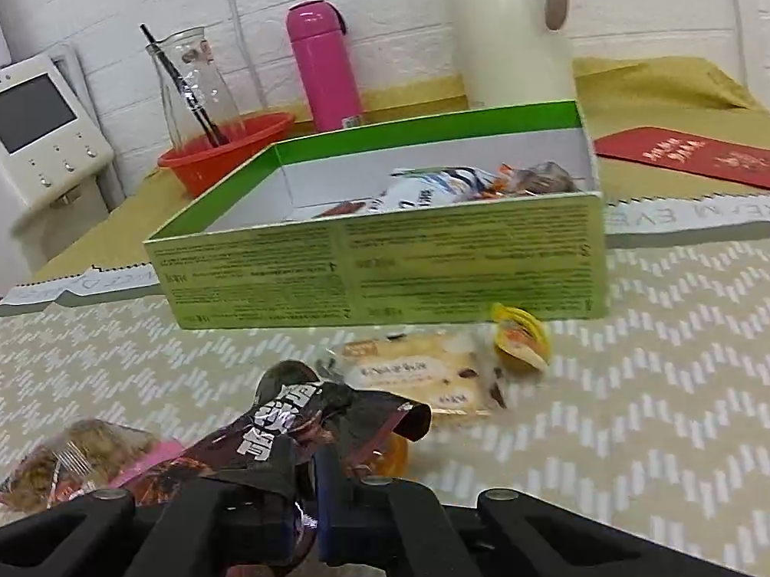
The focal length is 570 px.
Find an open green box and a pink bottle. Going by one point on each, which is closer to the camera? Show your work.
Open green box: pixel (381, 267), depth ≈ 30.6 cm
Pink bottle: pixel (324, 64), depth ≈ 64.0 cm
Comparison: 30.6 < 64.0
Closer: open green box
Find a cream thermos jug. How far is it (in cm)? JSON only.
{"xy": [508, 14], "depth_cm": 51.1}
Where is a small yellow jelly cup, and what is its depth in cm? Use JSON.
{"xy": [519, 340], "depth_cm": 25.7}
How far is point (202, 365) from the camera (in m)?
0.349
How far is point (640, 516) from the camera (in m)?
0.169
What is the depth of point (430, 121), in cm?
45.4
